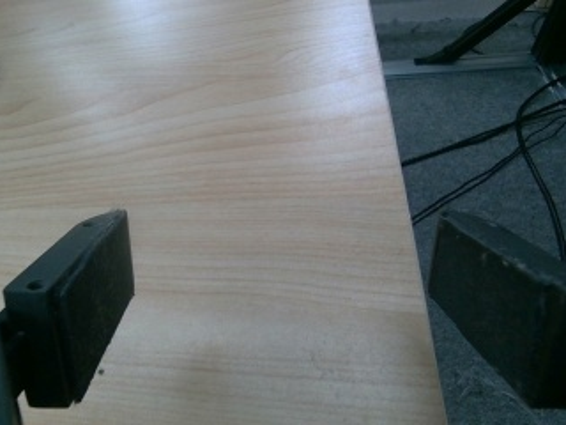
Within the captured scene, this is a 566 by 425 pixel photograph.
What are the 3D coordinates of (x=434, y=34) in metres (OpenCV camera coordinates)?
(0.551, -0.653, 1.457)

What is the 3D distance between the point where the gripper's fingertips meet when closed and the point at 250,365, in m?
0.039

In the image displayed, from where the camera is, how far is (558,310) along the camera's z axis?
0.066 m

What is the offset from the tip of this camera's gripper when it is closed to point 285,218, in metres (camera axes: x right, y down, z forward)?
(0.002, -0.006, 0.034)

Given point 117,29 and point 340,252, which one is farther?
point 117,29

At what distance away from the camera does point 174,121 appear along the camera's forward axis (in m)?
0.189

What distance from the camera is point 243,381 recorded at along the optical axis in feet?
0.369

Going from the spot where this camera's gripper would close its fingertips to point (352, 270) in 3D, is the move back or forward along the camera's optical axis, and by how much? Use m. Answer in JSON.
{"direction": "forward", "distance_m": 0.019}

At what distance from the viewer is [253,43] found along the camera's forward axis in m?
0.226

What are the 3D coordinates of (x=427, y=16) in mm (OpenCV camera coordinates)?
(536, -732, 1483)

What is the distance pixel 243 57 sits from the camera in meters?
0.218

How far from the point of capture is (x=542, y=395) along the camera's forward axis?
0.232 feet

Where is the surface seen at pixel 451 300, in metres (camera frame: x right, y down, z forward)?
(0.039, 0.020, 0.092)

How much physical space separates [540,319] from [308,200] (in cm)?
9.2

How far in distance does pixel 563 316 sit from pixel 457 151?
1134 millimetres

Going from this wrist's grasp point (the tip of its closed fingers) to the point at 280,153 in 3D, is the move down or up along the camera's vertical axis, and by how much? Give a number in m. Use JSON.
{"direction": "up", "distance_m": 0.034}

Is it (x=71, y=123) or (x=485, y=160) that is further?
(x=485, y=160)

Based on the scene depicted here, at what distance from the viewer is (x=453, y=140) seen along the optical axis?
1.124 meters

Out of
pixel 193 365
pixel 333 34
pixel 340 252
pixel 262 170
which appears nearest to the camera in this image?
pixel 193 365

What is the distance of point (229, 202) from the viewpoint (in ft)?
0.504

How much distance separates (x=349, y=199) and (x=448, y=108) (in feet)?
3.918

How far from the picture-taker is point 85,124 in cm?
19.4

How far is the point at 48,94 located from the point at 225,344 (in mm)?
192

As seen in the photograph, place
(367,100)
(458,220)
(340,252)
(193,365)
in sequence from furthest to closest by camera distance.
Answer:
(367,100) > (340,252) > (193,365) > (458,220)

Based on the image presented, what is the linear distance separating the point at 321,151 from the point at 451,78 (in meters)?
1.306

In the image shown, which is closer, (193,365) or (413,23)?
(193,365)

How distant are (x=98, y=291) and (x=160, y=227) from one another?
2.91 inches
